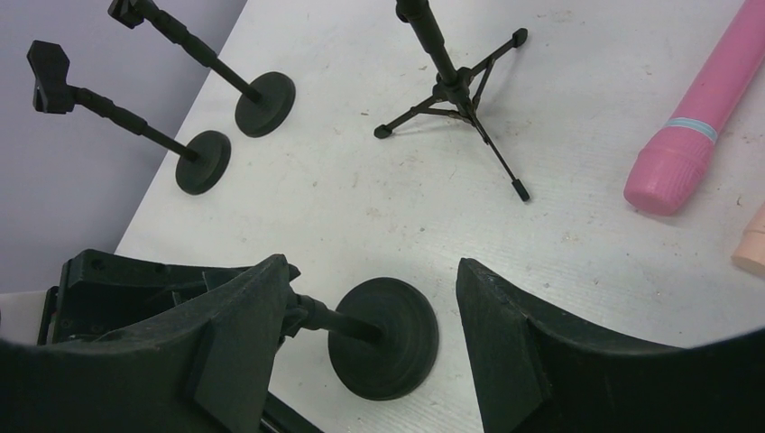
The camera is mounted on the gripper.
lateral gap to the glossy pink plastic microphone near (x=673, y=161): Right: 22 cm
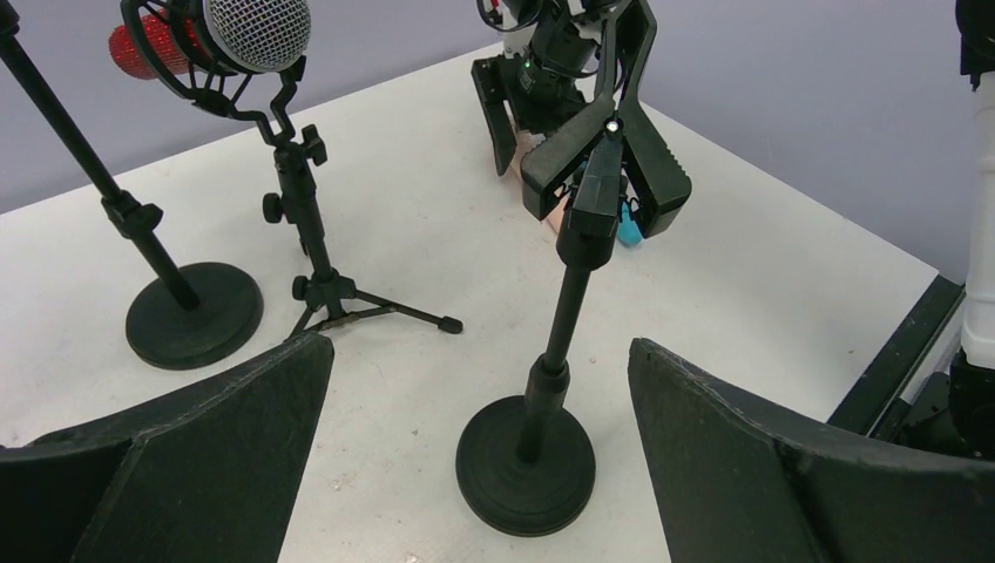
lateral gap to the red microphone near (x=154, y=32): Left: 18 cm
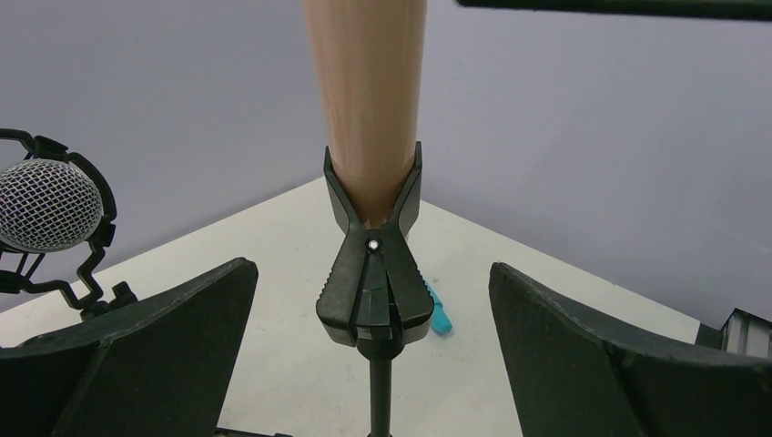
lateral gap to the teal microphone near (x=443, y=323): Right: 8 cm
